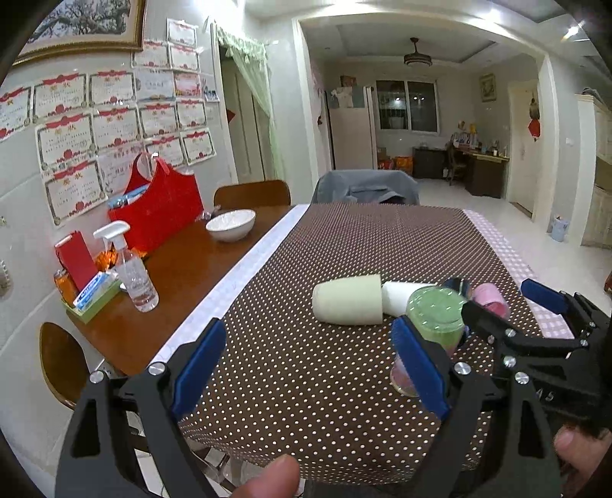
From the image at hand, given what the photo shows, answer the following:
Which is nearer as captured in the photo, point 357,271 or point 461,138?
point 357,271

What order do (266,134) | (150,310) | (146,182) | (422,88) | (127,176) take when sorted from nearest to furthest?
(150,310) < (127,176) < (146,182) < (266,134) < (422,88)

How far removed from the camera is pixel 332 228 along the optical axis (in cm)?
69.7

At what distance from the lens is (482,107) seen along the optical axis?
2.990 m

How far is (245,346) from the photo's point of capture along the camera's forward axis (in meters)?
0.345

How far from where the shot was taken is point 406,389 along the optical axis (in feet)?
0.772

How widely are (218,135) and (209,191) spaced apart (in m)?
0.412

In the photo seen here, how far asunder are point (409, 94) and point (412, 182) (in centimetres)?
434.6

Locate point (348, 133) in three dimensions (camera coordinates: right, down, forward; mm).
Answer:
(671, -2000, 3434)

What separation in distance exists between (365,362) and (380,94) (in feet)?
17.000

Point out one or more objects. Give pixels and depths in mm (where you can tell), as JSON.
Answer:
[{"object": "red bag", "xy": [161, 203], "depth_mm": 762}, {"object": "white bowl", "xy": [230, 224]}, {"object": "spray bottle", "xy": [132, 268], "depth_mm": 410}]

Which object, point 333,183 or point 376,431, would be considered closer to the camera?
point 376,431

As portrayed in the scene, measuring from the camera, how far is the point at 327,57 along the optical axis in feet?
10.276

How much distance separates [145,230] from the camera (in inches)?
27.81

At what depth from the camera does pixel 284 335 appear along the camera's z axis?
1.189 feet

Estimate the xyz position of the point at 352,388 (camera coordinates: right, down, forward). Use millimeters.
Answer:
(57, 167, 263)

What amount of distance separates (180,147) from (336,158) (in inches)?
122.09

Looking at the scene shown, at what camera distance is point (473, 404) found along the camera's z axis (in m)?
0.050
